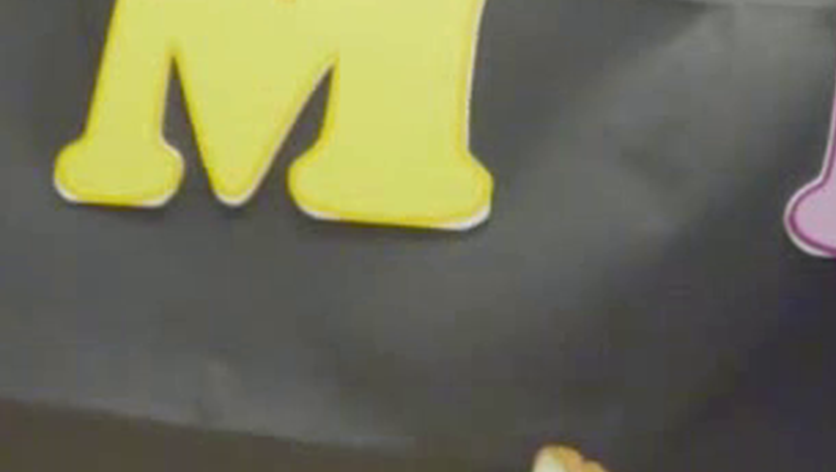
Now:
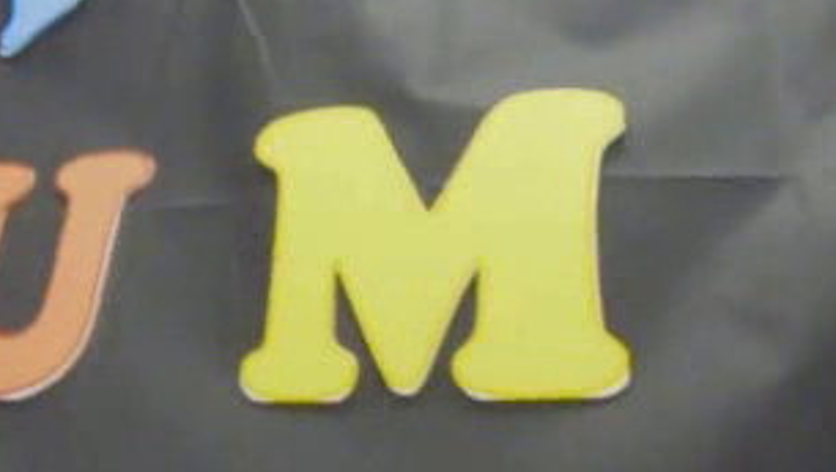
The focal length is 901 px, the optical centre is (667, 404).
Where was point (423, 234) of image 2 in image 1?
[278, 20]
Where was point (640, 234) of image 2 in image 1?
[528, 46]
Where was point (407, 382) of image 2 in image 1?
[235, 190]
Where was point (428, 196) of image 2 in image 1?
out of view
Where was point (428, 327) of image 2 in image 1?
[268, 128]
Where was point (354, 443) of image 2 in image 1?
[171, 258]
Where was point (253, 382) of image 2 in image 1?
[67, 178]
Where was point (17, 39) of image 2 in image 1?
out of view
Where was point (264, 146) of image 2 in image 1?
out of view
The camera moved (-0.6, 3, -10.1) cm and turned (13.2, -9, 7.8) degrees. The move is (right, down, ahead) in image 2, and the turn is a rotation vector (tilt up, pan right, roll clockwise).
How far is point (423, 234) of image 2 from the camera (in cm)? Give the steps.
Same point in image 1: (278, 20)
Lens distortion: too large to triangulate
Depth by eye ≈ 75.9 cm
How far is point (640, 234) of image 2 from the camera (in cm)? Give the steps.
Same point in image 1: (528, 46)
Lens distortion: too large to triangulate
Depth by eye ≈ 74.8 cm
